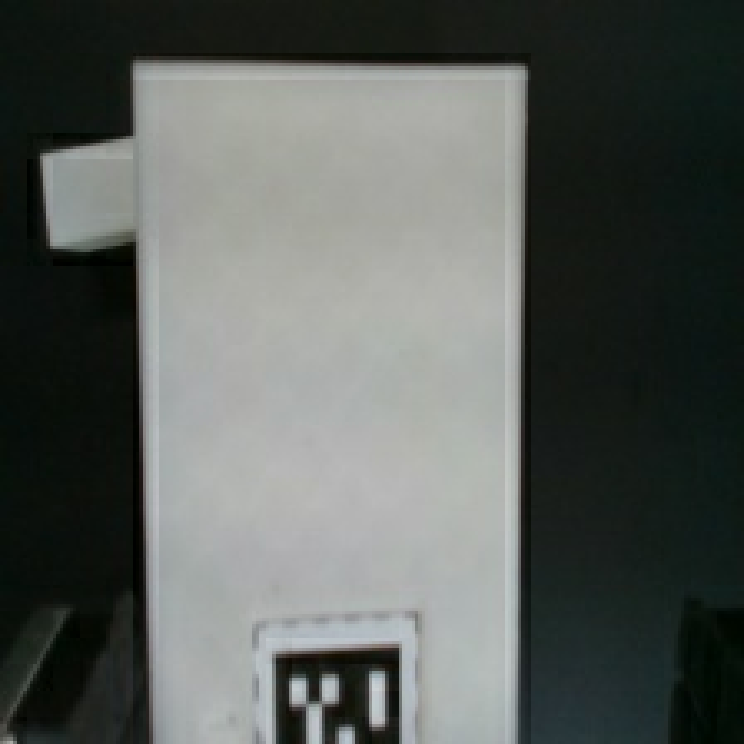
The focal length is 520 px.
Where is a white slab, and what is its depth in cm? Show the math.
Pixel: (330, 254)
Endpoints: (144, 403), (519, 403)
Apparent span = 519 - 144 = 375 px
Real span ≈ 5.5 cm
Depth = focal length · real span / apparent span = 520 · 5.5 / 375 = 7.6 cm
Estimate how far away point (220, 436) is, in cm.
7.7
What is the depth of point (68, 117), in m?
0.228
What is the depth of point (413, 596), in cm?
8.0
